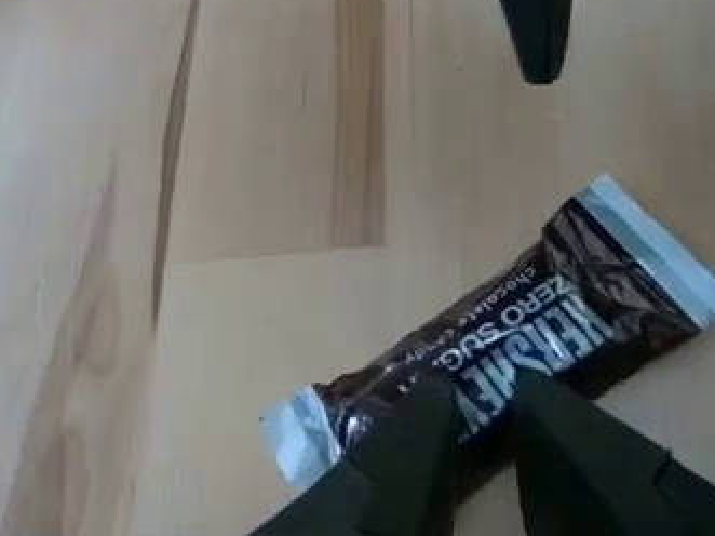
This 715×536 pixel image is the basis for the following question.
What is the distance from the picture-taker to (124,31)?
0.549 feet

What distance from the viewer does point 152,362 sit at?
0.434 ft

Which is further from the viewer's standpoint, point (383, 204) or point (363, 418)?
point (383, 204)

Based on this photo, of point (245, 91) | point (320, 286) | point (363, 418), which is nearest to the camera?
point (363, 418)

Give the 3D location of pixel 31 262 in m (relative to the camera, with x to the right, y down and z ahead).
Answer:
(-0.065, -0.001, 0.146)

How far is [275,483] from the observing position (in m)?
0.119

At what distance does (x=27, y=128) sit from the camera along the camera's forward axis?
0.528ft

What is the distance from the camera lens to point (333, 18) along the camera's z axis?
0.516 ft

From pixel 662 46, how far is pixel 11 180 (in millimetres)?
139

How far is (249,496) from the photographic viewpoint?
0.119m

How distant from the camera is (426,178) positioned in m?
0.136

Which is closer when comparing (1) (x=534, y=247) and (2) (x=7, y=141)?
(1) (x=534, y=247)

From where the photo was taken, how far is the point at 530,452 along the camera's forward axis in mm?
91

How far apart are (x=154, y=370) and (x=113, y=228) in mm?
33

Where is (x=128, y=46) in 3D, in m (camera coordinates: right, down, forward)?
(-0.052, -0.051, 0.165)

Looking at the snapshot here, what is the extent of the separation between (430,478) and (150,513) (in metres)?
0.070

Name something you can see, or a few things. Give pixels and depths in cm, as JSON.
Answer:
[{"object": "dark brown-and-silver candy bar", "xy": [534, 346], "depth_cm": 11.2}]
